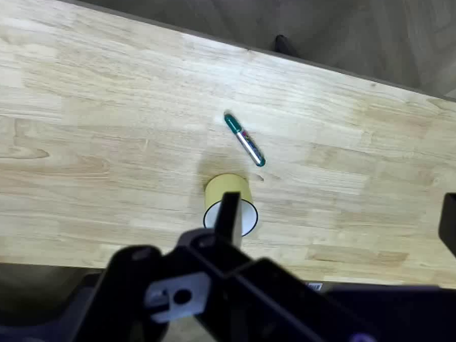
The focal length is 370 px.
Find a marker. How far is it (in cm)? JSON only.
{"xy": [243, 137], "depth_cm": 64.7}
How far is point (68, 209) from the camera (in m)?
0.679
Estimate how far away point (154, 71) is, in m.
0.573
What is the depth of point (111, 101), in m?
0.586
